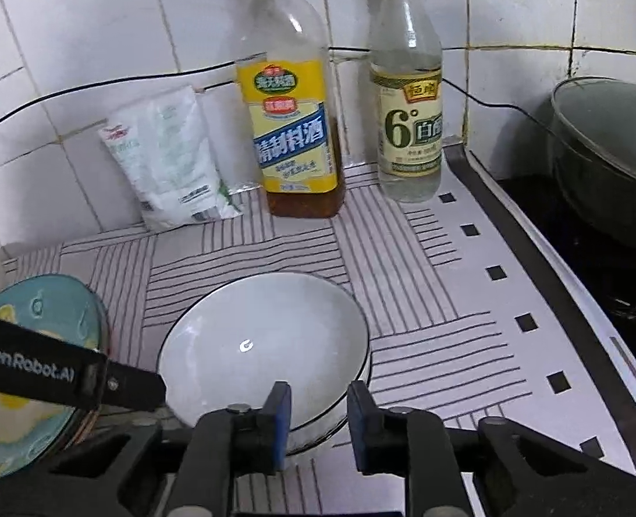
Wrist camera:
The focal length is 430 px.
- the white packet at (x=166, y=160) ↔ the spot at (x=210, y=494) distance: 380 mm
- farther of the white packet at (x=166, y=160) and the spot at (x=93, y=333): the white packet at (x=166, y=160)
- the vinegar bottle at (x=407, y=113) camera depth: 367 mm
